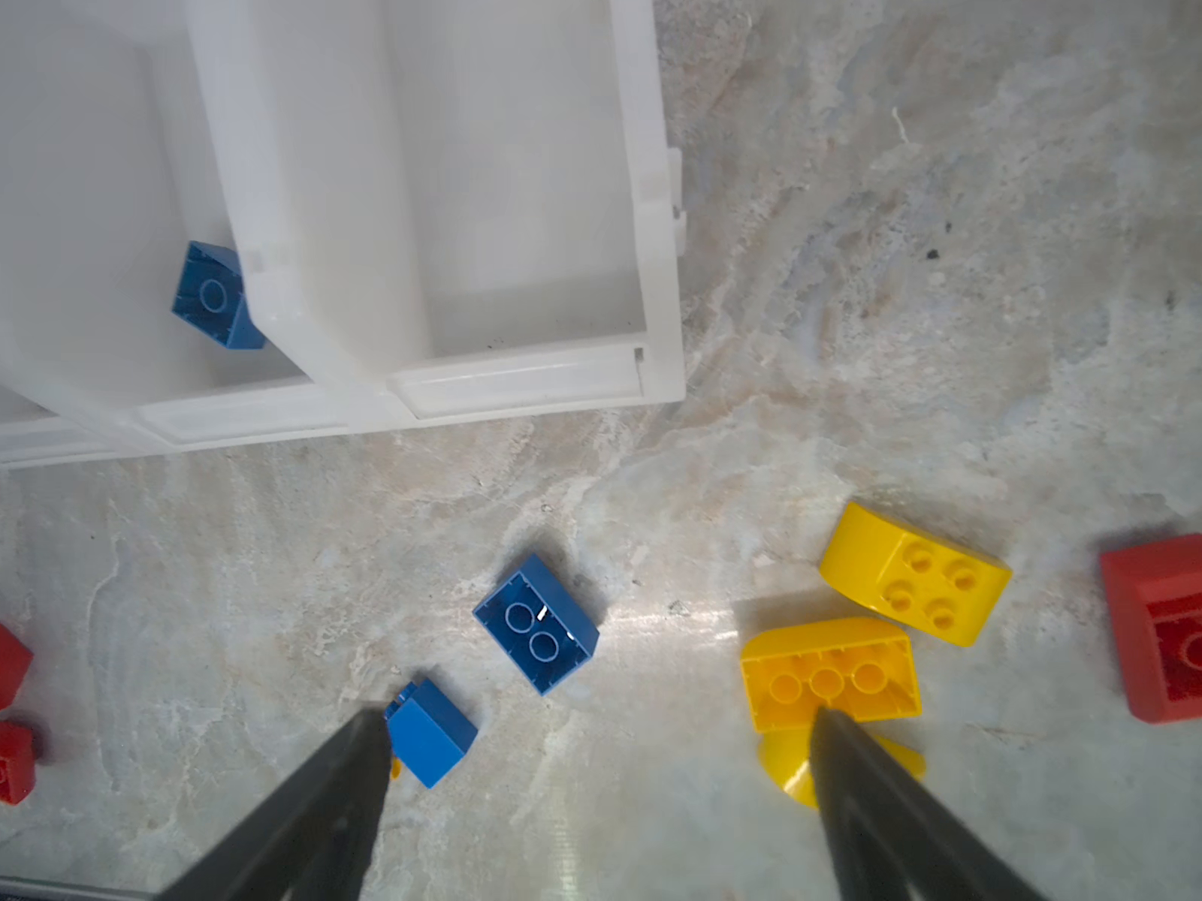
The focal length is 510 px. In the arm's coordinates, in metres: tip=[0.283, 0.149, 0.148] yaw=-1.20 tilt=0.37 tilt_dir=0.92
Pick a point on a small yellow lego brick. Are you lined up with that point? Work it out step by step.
Small yellow lego brick: pixel (890, 568)
Spot straight below the gripper: (659, 524)
Error right in the image: about 0.090 m
Error up in the image: about -0.006 m
Image right, in the arm's axes = (cos(yaw), sin(yaw)) = (cos(-1.20), sin(-1.20)) = (0.362, -0.932)
Image up, in the arm's axes = (-sin(yaw), cos(yaw)) = (0.932, 0.362)
Move = error right * image right + error up * image up = 0.090 * (0.362, -0.932) + (-0.006) * (0.932, 0.362) = (0.027, -0.086) m
New position = tip + move = (0.283, 0.149) + (0.027, -0.086) = (0.310, 0.063) m
Length of the move = sqrt(0.027^2 + (-0.086)^2) = 0.090 m
Lined up (within 0.02 m)? 0.090 >= 0.02, so no
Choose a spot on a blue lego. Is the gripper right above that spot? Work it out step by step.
Blue lego: pixel (530, 614)
Spot straight below the gripper: (659, 524)
Error right in the image: about -0.056 m
Error up in the image: about -0.038 m
Image right, in the arm's axes = (cos(yaw), sin(yaw)) = (cos(-1.20), sin(-1.20)) = (0.362, -0.932)
Image up, in the arm's axes = (-sin(yaw), cos(yaw)) = (0.932, 0.362)
Move = error right * image right + error up * image up = -0.056 * (0.362, -0.932) + (-0.038) * (0.932, 0.362) = (-0.056, 0.038) m
New position = tip + move = (0.283, 0.149) + (-0.056, 0.038) = (0.227, 0.187) m
Length of the move = sqrt((-0.056)^2 + 0.038^2) = 0.068 m
Lined up (within 0.02 m)? 0.068 >= 0.02, so no
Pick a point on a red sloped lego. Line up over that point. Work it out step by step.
Red sloped lego: pixel (1181, 592)
Spot straight below the gripper: (659, 524)
Error right in the image: about 0.184 m
Error up in the image: about -0.008 m
Image right, in the arm's axes = (cos(yaw), sin(yaw)) = (cos(-1.20), sin(-1.20)) = (0.362, -0.932)
Image up, in the arm's axes = (-sin(yaw), cos(yaw)) = (0.932, 0.362)
Move = error right * image right + error up * image up = 0.184 * (0.362, -0.932) + (-0.008) * (0.932, 0.362) = (0.059, -0.174) m
New position = tip + move = (0.283, 0.149) + (0.059, -0.174) = (0.342, -0.025) m
Length of the move = sqrt(0.059^2 + (-0.174)^2) = 0.184 m
Lined up to begin with (within 0.02 m)? 0.184 >= 0.02, so no
